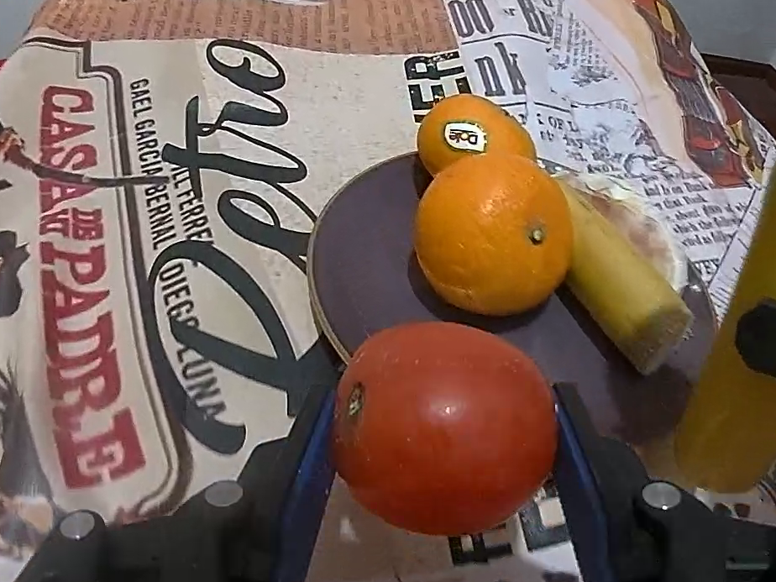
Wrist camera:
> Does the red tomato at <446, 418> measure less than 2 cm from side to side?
Nope.
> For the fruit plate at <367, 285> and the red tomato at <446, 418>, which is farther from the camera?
The fruit plate.
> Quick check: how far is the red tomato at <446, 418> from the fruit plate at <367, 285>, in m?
0.132 m.
